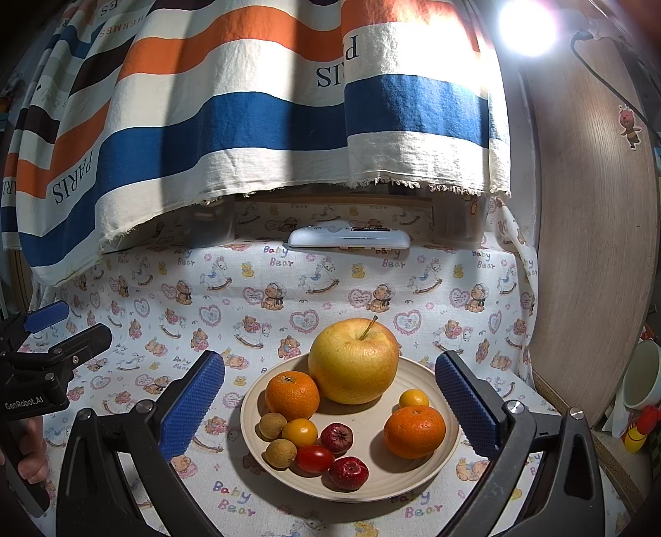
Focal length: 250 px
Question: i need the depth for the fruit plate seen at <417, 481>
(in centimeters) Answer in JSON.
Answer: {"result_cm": 12.6}

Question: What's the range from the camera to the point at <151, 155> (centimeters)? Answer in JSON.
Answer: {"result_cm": 20.7}

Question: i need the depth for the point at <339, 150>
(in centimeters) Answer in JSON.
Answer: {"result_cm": 29.9}

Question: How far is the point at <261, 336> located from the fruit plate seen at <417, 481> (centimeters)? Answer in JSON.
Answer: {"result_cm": 25.5}

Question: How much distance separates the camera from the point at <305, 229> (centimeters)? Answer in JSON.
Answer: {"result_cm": 29.4}

